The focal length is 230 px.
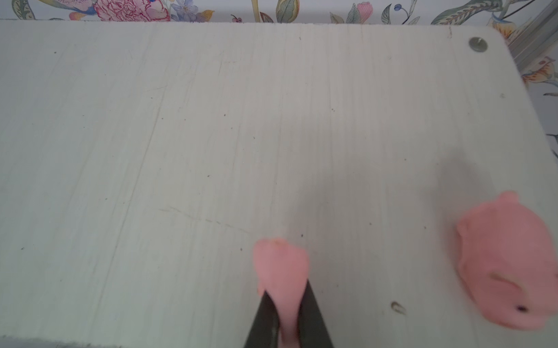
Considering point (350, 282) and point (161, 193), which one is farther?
point (161, 193)

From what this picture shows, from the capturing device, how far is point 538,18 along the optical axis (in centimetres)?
35.4

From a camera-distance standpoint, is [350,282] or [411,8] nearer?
[350,282]

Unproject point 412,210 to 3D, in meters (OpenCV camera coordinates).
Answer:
(0.071, 0.018, 0.119)

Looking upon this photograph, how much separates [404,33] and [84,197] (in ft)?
0.762

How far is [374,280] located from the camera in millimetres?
110

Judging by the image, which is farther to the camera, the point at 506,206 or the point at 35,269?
the point at 35,269

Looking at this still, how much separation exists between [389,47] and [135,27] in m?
0.197

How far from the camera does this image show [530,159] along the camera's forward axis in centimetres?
12.4

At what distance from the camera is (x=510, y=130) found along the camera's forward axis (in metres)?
0.131

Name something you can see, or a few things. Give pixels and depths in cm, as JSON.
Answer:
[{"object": "top board", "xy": [215, 144], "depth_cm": 13.9}, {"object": "pink pig", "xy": [282, 267], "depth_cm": 8.5}]

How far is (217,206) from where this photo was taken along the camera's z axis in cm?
12.7

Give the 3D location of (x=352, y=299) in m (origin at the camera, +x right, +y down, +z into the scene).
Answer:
(0.034, 0.054, 0.108)

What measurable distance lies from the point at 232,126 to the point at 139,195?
6.4 centimetres

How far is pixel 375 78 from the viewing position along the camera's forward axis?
0.488ft

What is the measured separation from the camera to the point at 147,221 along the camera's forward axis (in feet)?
0.415

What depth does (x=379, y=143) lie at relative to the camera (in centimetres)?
13.3

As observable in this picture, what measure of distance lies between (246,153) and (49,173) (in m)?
0.118
